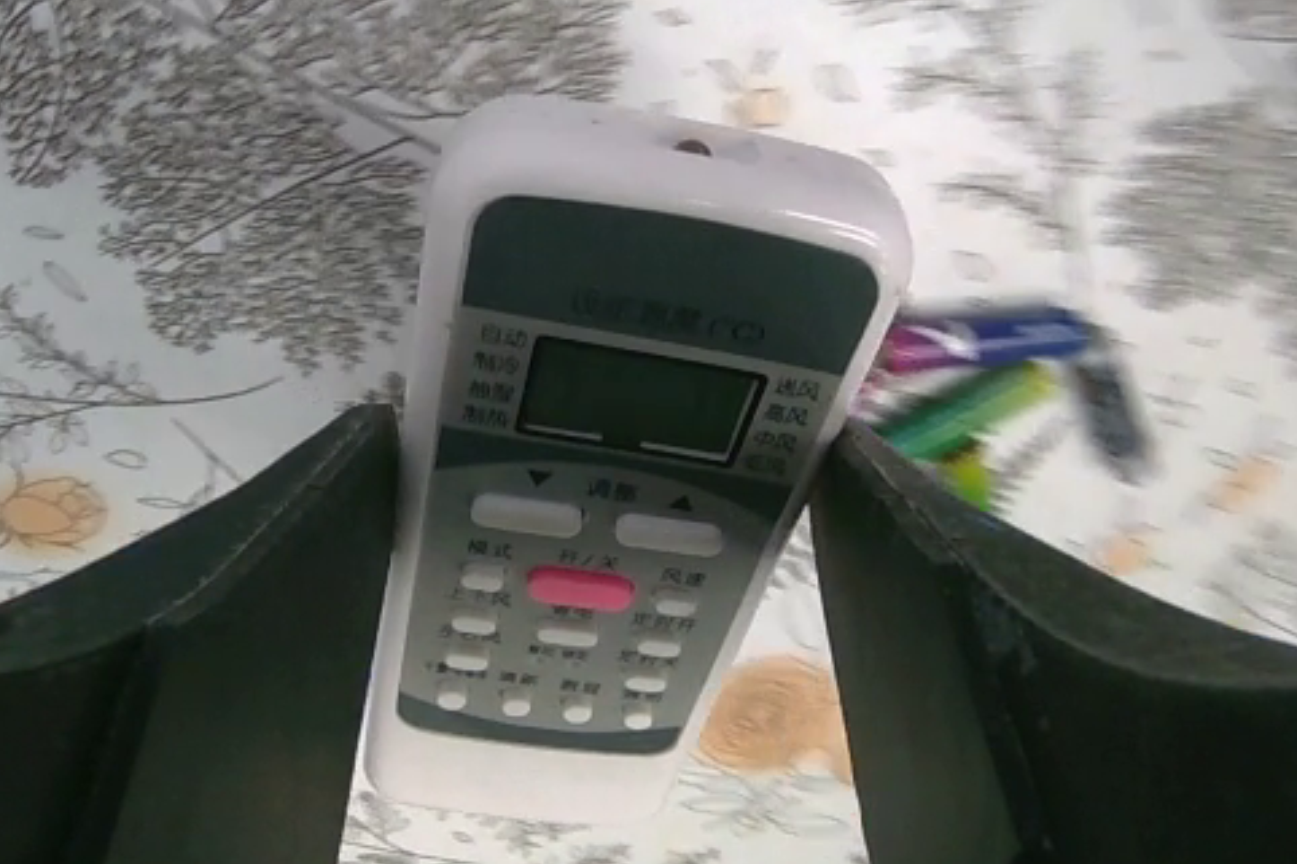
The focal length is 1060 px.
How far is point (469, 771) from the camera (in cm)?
17.1
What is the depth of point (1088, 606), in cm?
7.8
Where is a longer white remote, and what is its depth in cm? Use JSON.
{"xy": [663, 294], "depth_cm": 11.4}
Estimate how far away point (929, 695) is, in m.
0.087
